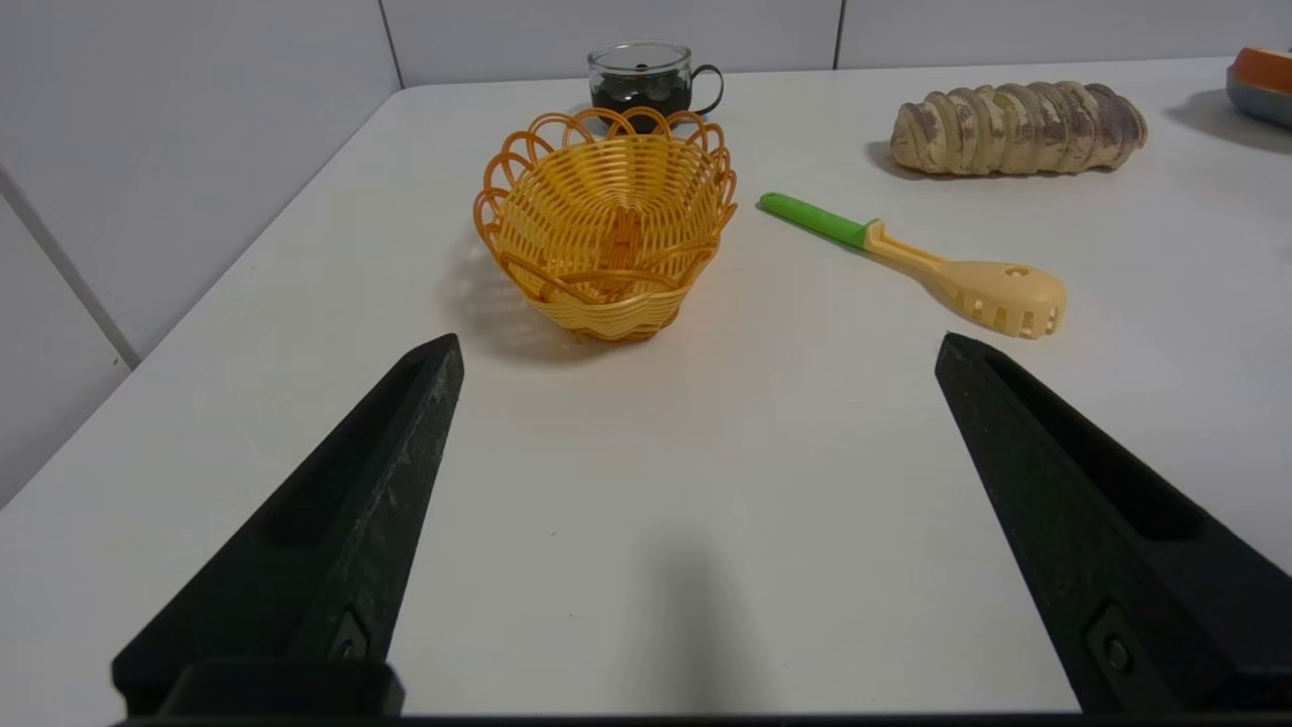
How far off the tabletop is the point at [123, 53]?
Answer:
Approximately 110mm.
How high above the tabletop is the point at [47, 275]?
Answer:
Approximately 52mm.
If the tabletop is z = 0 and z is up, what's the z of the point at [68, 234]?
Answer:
Approximately 61mm.
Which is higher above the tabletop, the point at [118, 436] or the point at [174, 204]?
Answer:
The point at [174, 204].
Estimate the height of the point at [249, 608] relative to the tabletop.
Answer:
Approximately 120mm.
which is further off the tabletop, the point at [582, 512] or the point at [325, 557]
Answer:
The point at [325, 557].
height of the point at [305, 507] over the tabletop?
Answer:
Approximately 116mm.
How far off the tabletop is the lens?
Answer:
Approximately 180mm.
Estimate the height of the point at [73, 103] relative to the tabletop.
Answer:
Approximately 101mm.
